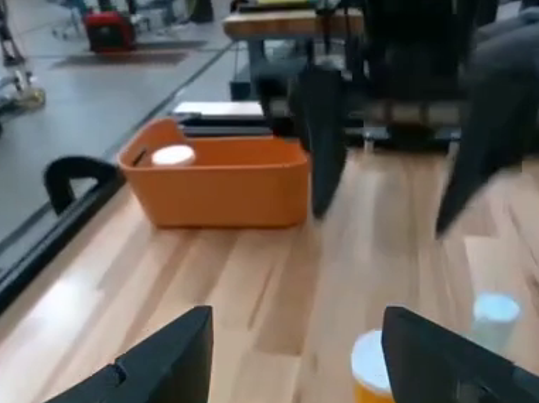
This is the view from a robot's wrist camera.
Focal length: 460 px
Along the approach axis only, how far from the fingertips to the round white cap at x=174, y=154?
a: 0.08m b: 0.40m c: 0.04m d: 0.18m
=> b: 0.40m
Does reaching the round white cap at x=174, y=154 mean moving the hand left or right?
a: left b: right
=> a: left
